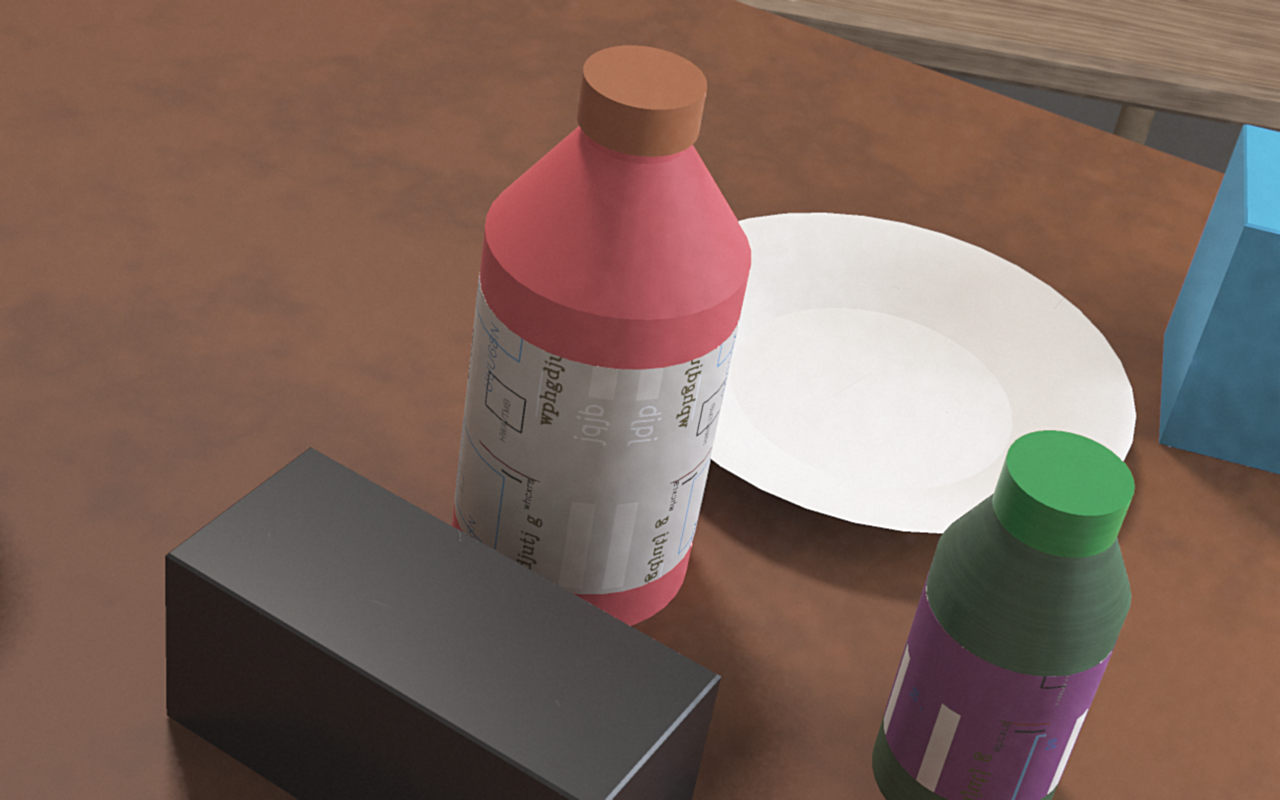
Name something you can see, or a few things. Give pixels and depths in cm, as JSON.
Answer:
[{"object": "bottle", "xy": [1011, 630], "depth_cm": 46.5}]

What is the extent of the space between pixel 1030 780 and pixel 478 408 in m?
0.169

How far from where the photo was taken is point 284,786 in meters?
0.491

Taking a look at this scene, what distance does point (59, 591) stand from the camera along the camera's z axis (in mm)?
534

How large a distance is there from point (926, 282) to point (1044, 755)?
0.234m

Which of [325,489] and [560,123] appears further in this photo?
[560,123]

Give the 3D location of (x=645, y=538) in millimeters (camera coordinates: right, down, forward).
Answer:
(1, 37, 533)

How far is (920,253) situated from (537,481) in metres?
0.226

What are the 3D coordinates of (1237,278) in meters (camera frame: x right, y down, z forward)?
(0.182, -0.037, 0.610)

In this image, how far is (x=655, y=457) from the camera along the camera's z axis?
1.689 feet

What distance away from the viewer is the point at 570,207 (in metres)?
0.484

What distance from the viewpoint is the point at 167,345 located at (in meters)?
0.621

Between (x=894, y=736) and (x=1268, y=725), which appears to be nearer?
(x=894, y=736)

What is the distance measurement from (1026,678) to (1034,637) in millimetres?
13

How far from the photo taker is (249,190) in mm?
694

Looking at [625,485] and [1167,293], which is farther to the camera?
[1167,293]

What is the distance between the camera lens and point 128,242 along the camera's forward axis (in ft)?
2.166

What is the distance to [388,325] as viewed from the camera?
0.645 m
